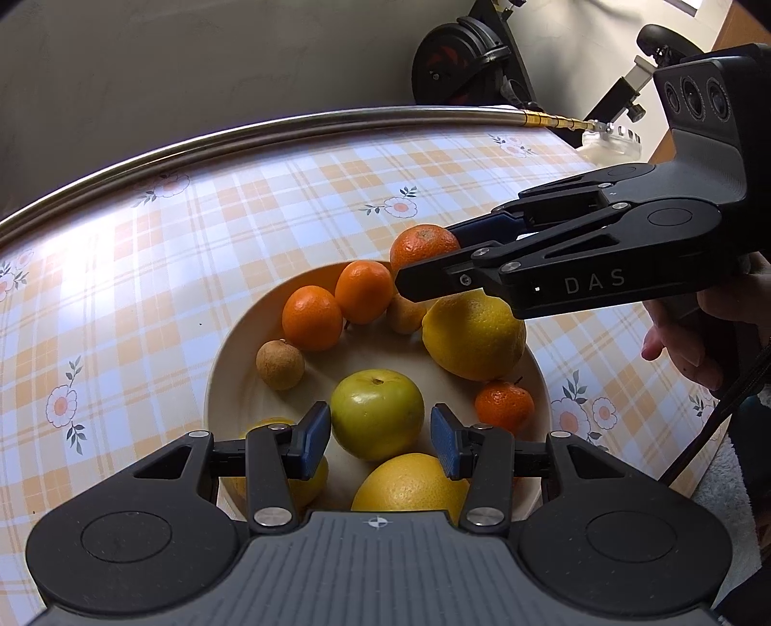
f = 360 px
**For my lab report, what is the width of the orange located at 312,318? No need to be exact. Spell it out.**
Thirty-five millimetres.

**I need the actual distance from the bowl located at 239,398 to the long metal rod located at 413,116, not the on-screen one. No need to be exact. Spell it out.**
Three hundred ninety-three millimetres.

**How far into the scene is the bowl, counting from the camera? No need to be exact. Spell it out.**
One hundred eighty-four millimetres.

